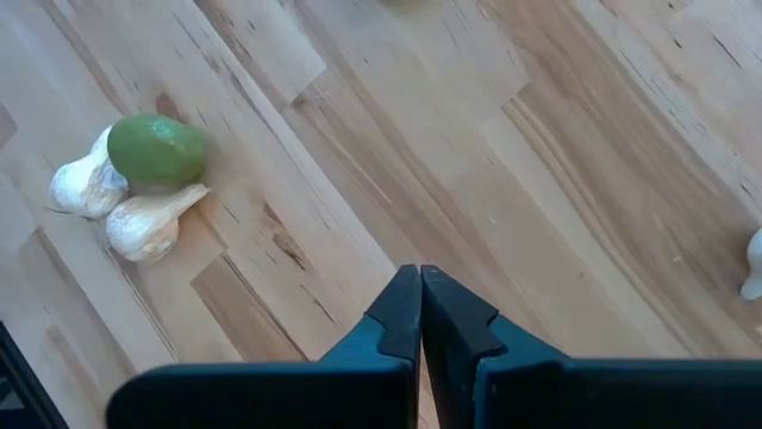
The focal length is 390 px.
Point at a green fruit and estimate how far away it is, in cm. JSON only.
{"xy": [155, 148], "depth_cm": 23.3}
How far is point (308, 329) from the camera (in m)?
0.257
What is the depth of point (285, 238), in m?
0.255
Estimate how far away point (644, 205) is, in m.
0.200
